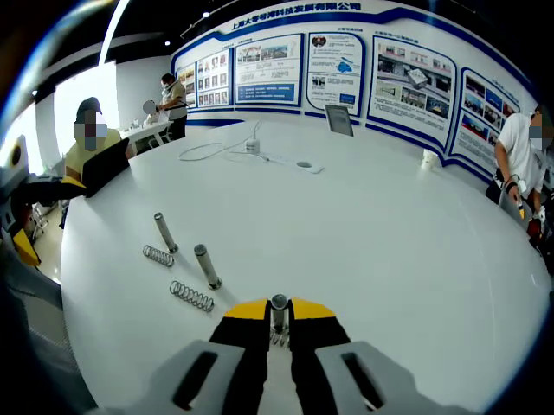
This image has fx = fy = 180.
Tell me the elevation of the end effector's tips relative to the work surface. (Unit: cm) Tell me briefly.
The fingertips are 4.7 centimeters off the work surface.
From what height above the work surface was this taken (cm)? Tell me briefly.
The camera is 17.1 centimeters above the work surface.
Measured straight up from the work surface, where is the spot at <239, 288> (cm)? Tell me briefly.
Relative to the work surface, the height of the spot at <239, 288> is 0.0 centimeters.
